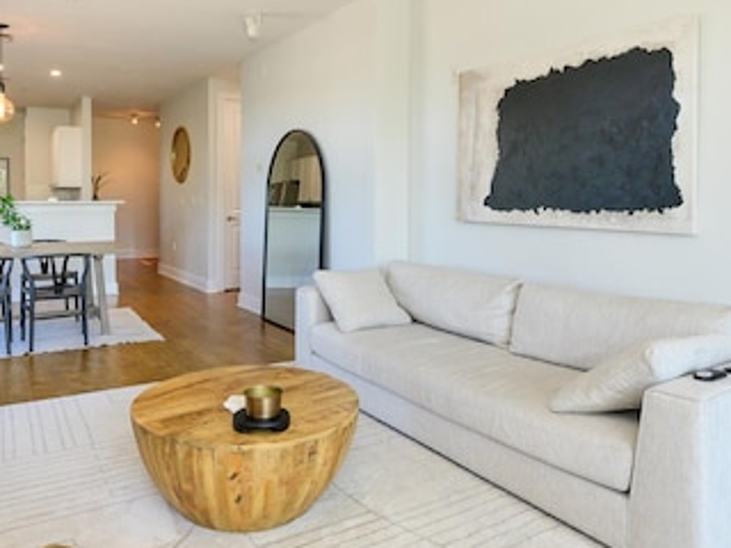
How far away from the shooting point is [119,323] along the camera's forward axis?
5671 millimetres

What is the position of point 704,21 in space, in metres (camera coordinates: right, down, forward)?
(1.50, -1.14, 2.76)

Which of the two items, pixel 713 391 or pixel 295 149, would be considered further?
pixel 295 149

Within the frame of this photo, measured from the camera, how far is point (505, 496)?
8.50 feet

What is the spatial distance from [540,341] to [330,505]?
1.28 meters

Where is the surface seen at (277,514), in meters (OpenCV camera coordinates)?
(-0.31, 0.82, 2.25)

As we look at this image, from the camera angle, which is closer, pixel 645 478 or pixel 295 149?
pixel 645 478

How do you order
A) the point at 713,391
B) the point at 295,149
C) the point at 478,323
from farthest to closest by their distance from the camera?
the point at 295,149, the point at 478,323, the point at 713,391

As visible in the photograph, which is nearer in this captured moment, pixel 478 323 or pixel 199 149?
pixel 478 323

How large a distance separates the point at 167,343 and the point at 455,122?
2823mm

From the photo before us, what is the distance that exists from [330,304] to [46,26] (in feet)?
11.8

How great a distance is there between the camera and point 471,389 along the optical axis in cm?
269

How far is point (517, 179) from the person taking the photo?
12.1 feet

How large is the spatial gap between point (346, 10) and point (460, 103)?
1.37m

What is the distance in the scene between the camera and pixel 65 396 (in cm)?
367

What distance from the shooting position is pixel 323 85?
16.7 feet

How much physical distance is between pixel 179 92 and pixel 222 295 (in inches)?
121

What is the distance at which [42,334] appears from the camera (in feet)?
16.8

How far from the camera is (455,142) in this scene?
4.15 meters

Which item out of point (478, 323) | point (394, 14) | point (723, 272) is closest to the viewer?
point (723, 272)

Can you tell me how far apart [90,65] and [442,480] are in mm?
5958

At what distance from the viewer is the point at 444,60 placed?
4192 mm

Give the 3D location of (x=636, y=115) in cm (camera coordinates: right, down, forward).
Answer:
(130, -78, 304)
